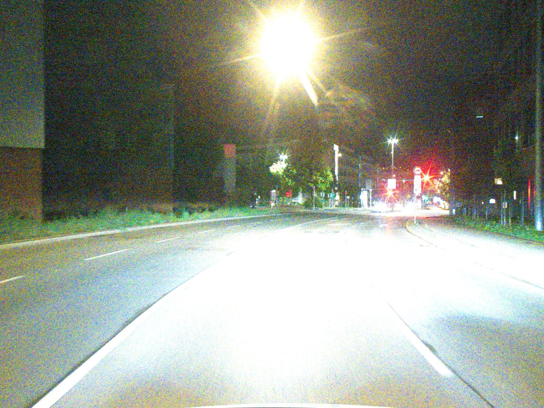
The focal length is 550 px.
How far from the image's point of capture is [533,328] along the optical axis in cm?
694

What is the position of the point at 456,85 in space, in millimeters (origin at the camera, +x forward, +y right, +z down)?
(68289, 22891, -13983)

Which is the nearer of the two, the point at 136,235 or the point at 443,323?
the point at 443,323

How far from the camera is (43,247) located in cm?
1663

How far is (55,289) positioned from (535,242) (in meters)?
17.2

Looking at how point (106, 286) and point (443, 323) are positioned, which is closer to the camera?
point (443, 323)

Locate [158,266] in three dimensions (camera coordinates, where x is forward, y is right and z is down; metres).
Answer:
(12.83, -2.66, 1.38)

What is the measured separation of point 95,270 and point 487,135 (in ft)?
195

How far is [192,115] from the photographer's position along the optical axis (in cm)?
5759

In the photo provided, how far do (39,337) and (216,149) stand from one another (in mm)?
52399

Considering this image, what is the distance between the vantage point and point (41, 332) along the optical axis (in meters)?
6.25

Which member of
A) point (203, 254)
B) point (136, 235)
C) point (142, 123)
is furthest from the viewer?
point (142, 123)

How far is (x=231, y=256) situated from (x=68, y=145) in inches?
819

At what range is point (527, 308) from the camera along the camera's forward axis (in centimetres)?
827

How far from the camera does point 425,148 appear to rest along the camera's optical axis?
38.5 meters

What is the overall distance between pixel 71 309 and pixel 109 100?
95.5 ft

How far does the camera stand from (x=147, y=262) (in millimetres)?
13568

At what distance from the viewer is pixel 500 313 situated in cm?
787

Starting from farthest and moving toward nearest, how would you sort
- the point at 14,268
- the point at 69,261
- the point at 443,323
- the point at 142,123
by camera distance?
the point at 142,123 → the point at 69,261 → the point at 14,268 → the point at 443,323

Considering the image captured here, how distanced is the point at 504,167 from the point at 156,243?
788 inches

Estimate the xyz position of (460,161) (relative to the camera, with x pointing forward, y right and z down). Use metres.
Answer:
(64.44, 22.06, -4.76)

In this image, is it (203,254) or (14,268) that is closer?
(14,268)

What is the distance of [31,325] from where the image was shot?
6651mm
